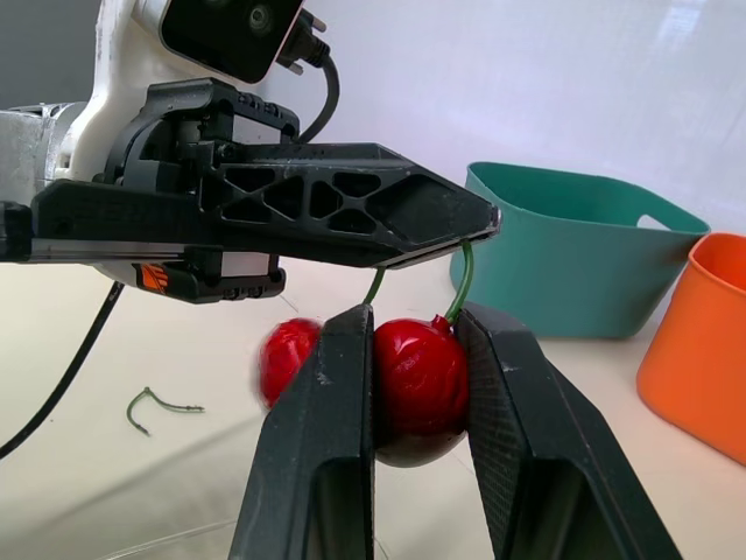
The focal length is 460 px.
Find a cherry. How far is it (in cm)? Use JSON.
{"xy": [288, 344], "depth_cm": 9.8}
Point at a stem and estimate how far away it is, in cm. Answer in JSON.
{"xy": [455, 309], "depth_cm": 8.8}
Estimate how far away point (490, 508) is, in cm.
7.1
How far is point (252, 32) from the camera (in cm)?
13.8
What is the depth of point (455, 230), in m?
0.089
